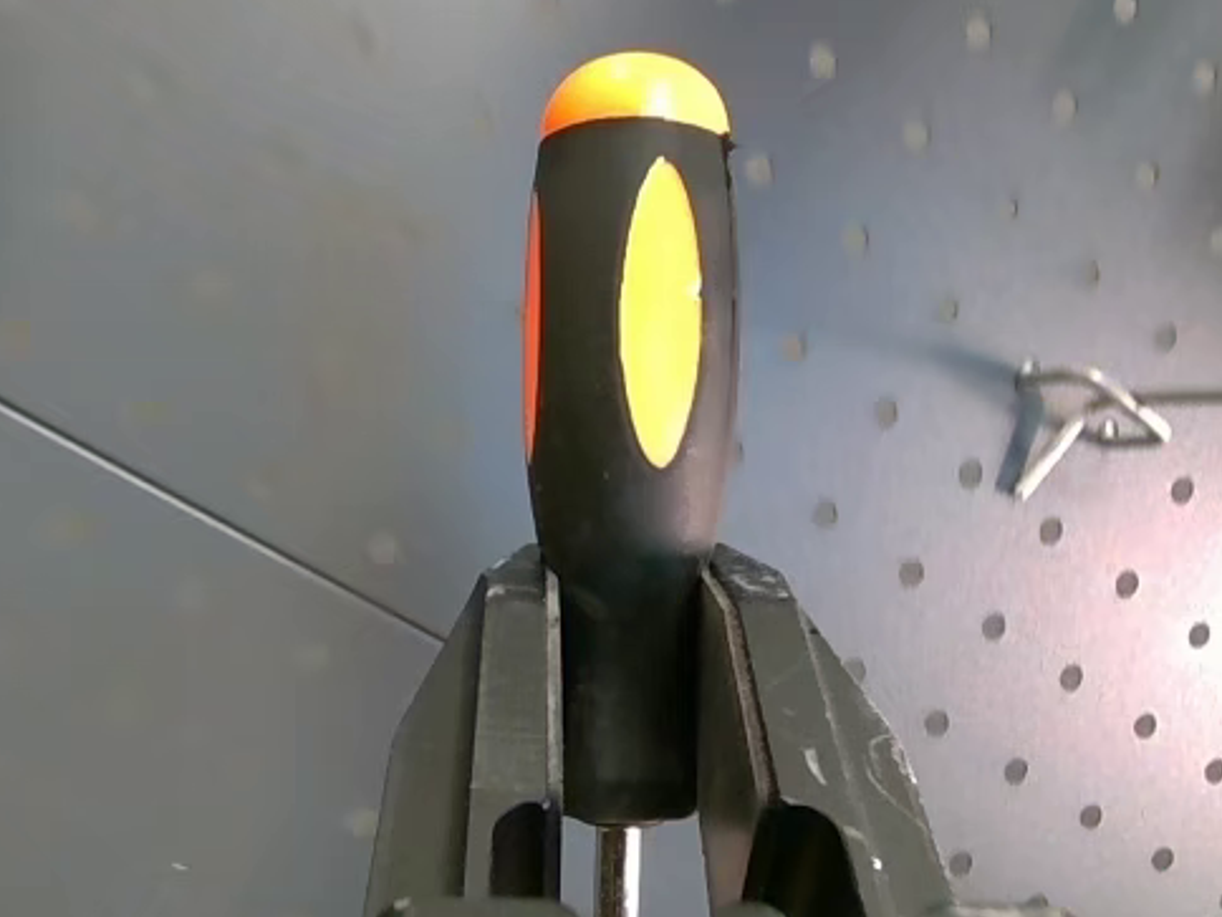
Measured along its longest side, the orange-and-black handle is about 9 cm.
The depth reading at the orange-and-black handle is 11 cm.
